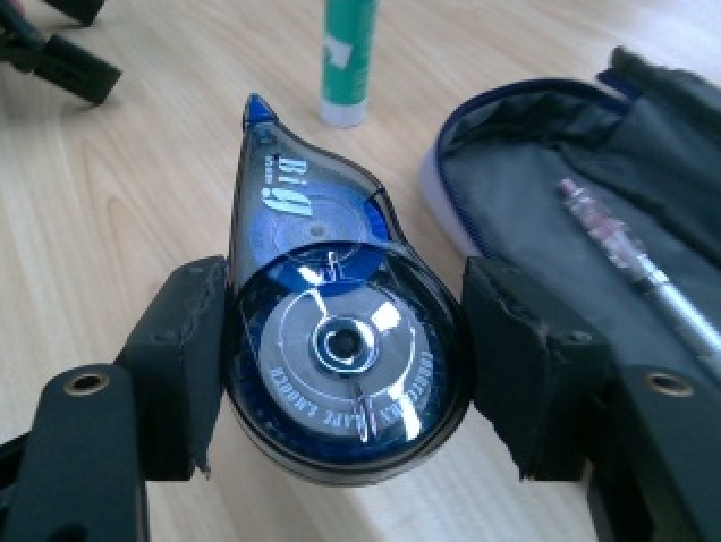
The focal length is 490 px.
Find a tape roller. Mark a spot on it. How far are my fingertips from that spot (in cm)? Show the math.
Where the fingertips would meet: at (343, 307), depth ≈ 11.2 cm
Tape roller: at (348, 359), depth ≈ 8.6 cm
Forward = object depth - fingertip depth = 8.6 - 11.2 = -2.6 cm
Right of the fingertips ≈ -0.1 cm
Down from the fingertips ≈ 0.7 cm
Straight-line distance = sqrt(forward^2 + right^2 + down^2) = sqrt((-2.6)^2 + (-0.1)^2 + 0.7^2) = 2.7 cm
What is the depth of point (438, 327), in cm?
9.0
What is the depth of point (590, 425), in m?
0.07
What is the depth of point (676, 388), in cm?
6.8
